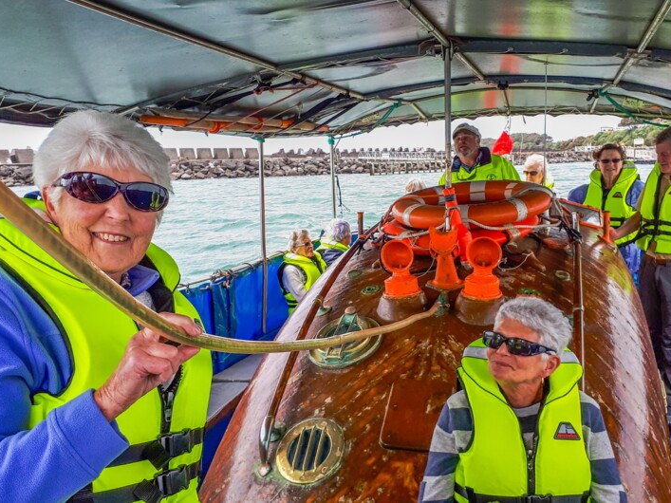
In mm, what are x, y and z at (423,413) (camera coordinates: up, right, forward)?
(-601, 330, 1733)

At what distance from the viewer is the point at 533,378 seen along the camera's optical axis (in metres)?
1.52

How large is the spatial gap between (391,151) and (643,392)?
135ft

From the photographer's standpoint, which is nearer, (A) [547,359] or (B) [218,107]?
(A) [547,359]

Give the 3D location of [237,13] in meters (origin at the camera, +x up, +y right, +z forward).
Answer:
(1.10, -0.45, 2.21)

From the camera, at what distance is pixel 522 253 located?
8.82ft

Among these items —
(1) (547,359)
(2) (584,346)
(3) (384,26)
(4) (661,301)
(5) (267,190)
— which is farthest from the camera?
(5) (267,190)

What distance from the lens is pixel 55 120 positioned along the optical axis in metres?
3.13

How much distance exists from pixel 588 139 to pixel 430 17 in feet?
143

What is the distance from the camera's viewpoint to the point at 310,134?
19.4 feet

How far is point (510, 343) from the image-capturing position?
60.1 inches

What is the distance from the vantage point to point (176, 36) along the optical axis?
2.30 meters

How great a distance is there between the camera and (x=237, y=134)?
5.01m

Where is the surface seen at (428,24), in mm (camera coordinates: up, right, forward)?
(1266, 521, 2600)

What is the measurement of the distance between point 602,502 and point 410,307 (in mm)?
1051

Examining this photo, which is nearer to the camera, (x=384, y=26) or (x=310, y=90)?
(x=384, y=26)

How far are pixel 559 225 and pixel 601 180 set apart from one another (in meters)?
2.82

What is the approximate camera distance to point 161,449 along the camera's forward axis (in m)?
1.28

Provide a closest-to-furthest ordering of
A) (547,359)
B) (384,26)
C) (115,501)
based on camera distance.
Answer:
(115,501), (547,359), (384,26)

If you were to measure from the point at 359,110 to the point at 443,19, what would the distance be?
3.12 metres

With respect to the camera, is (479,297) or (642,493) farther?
(479,297)

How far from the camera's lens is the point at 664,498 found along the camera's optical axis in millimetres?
1653

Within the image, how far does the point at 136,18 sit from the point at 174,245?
15717mm
